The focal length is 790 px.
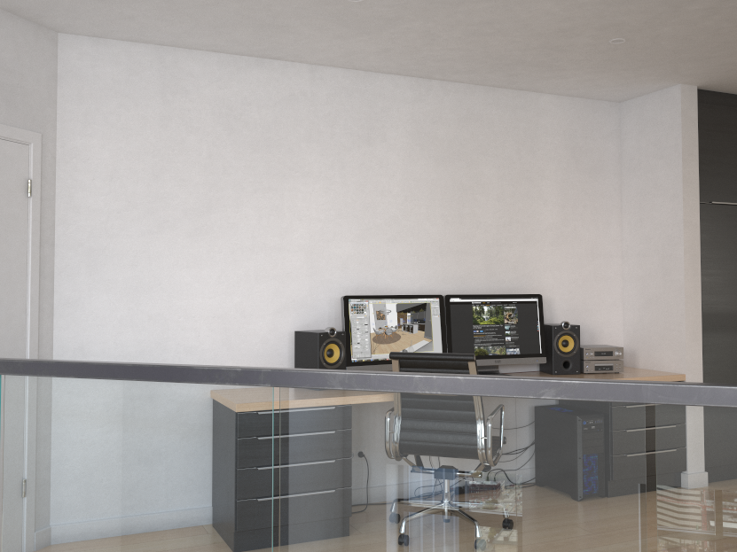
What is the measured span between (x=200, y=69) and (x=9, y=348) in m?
1.84

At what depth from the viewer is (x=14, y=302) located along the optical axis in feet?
13.0

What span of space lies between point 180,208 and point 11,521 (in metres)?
2.21

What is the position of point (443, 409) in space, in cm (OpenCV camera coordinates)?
(20, 35, 207)

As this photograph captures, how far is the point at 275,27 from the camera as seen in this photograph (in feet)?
13.5

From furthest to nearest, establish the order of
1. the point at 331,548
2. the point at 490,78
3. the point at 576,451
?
the point at 490,78, the point at 331,548, the point at 576,451

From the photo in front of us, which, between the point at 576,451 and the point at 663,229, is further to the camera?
the point at 663,229

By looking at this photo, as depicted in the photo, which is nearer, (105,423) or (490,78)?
(105,423)

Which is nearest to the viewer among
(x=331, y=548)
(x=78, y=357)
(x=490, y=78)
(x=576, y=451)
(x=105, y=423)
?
(x=576, y=451)

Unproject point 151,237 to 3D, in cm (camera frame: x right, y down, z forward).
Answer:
(-121, -21, 441)

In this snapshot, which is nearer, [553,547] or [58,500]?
[553,547]

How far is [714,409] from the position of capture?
1.83 meters

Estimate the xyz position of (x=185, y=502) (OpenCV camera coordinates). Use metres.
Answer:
(-0.54, 0.67, 2.36)

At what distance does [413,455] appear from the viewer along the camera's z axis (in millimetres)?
2103

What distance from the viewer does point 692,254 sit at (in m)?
5.21

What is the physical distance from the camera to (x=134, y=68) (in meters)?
4.39

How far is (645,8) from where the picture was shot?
12.4 feet

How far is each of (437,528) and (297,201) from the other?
296cm

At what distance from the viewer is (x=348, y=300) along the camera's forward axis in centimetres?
470

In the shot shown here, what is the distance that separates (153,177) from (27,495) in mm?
2228

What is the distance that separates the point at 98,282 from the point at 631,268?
143 inches

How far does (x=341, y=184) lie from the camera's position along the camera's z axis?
486 cm

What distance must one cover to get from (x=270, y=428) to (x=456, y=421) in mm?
551
